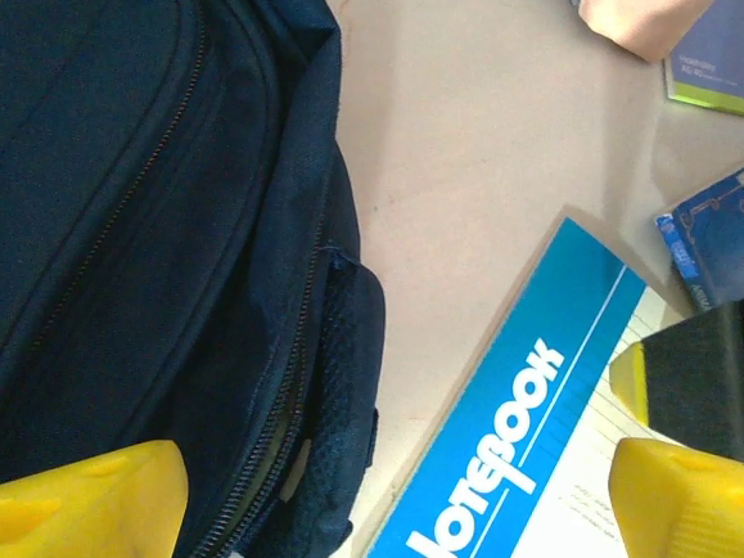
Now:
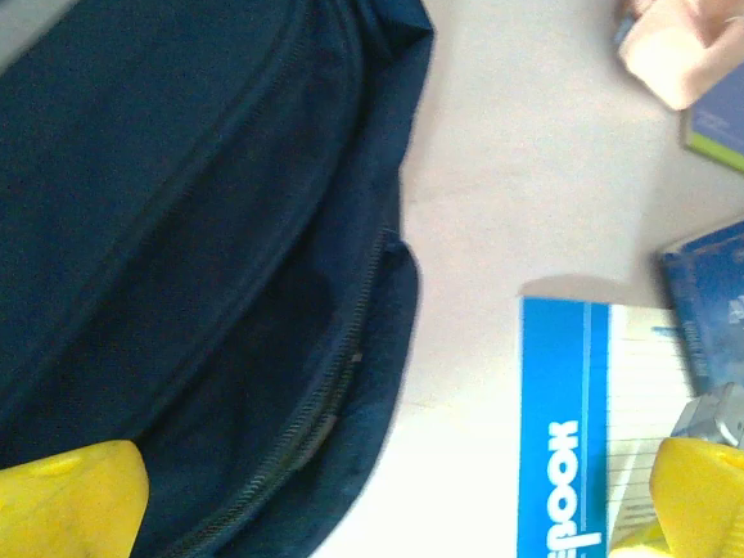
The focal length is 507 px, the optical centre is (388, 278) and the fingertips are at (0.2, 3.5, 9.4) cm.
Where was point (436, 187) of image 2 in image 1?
[398, 188]
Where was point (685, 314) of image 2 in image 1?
[690, 278]
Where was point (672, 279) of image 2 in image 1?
[670, 244]
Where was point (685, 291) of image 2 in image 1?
[685, 254]
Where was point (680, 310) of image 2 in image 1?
[684, 276]
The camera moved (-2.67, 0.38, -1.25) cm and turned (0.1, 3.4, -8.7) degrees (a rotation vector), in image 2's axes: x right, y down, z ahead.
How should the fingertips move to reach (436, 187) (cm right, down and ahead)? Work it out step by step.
Same point in image 1: (398, 188)
Lens distortion: small
Corrected for the turn = (398, 188) rotated by (-0.1, -3.4, 8.7) degrees = (381, 189)
Disparity in x = 381 - 436 = -55 px
Pixels from centre = 381 - 388 = -7 px
Depth = (focal length · move right - pixels from centre · move ahead) / disparity = (507 · (-2.67) - (-7) · (-1.25)) / (-55) = (-1353.69 - 8.75) / (-55) = -1362.44 / (-55) = 24.8 cm
Right of the camera = (x - centre x) · depth / focal length = (436 - 388) · 24.8 / 507 = 2.3 cm
Down from the camera = (y - centre y) · depth / focal length = (187 - 278) · 24.8 / 507 = -4.5 cm
From the fingertips = (right, down, depth) - fingertips = (2.3, -4.5, 24.8) - (0.2, 3.5, 9.4) = (2.1, -8.0, 15.4) cm
Between the fingers? no
